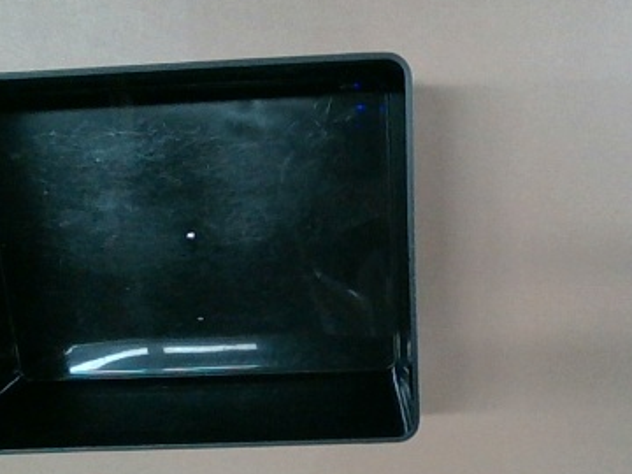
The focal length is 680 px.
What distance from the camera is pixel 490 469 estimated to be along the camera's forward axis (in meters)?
0.537

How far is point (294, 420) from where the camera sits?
0.464 metres

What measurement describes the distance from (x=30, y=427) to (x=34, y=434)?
11 mm

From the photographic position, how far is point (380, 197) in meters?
0.503

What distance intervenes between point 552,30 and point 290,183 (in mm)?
214

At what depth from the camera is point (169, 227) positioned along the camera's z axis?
20.54 inches

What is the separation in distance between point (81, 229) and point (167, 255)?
6.8 cm

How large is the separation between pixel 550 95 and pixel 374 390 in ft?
0.818

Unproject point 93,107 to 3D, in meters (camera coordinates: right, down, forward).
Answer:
(-0.161, -0.093, 0.508)

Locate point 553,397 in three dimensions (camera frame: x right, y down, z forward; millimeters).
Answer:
(188, 127, 522)

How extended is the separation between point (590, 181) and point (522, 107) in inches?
2.94

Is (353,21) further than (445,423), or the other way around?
(445,423)

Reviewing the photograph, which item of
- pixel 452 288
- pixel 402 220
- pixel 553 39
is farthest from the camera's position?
pixel 452 288

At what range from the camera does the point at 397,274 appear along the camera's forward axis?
0.512 m

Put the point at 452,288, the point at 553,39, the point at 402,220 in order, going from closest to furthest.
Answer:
1. the point at 402,220
2. the point at 553,39
3. the point at 452,288

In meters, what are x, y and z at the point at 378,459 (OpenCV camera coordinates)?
(0.051, 0.182, 0.545)

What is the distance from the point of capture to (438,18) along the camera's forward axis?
477mm

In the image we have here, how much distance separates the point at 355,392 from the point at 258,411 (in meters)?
0.073

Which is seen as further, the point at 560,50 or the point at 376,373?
the point at 376,373

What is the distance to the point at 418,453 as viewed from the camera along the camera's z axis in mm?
541

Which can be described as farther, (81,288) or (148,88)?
(81,288)

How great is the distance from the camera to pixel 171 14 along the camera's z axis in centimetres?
49.2

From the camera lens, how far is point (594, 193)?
49.0 centimetres
